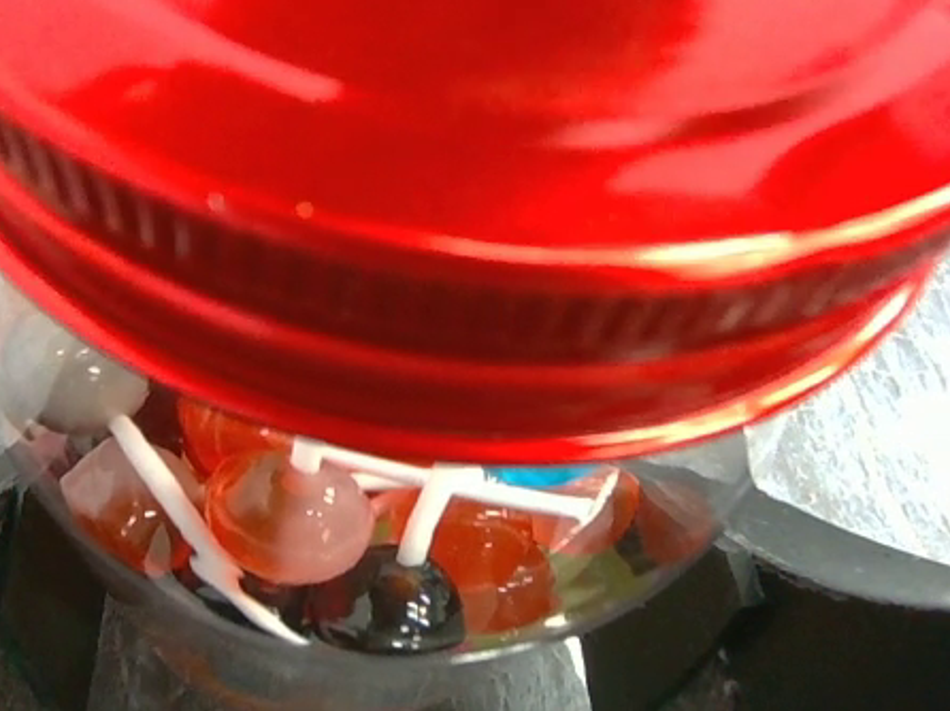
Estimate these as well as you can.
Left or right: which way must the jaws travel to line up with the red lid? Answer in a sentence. For the red lid, it's right.
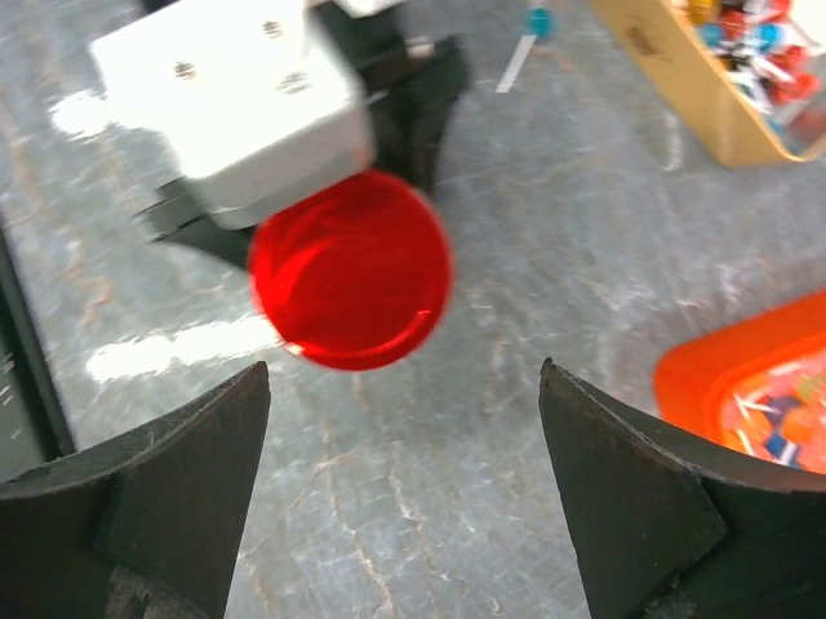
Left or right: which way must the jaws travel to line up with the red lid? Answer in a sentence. For the red lid, it's left.
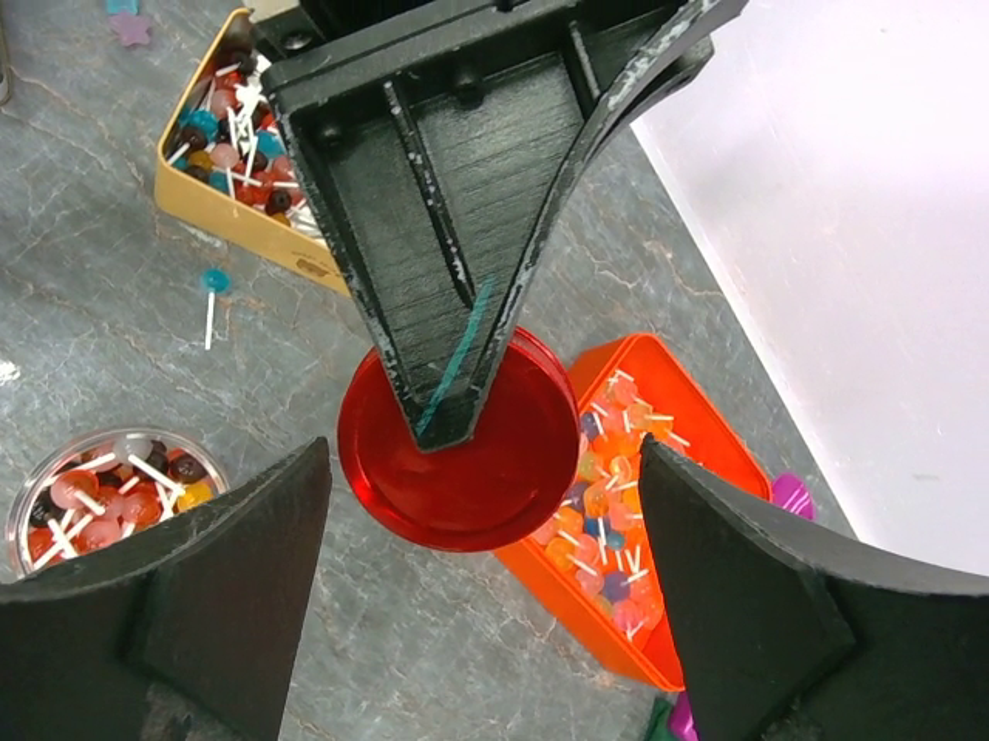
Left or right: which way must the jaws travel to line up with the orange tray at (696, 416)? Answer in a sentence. For the orange tray at (696, 416), it's right.
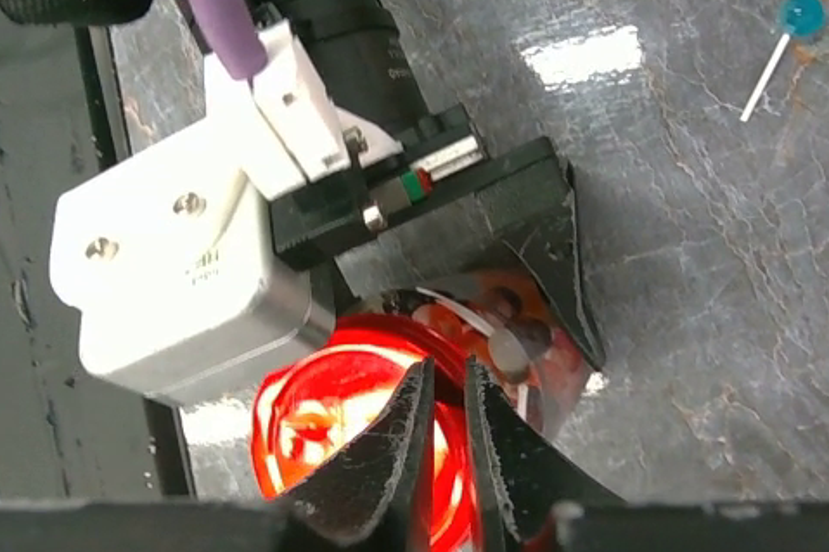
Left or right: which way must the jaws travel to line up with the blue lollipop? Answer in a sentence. For the blue lollipop, it's right.
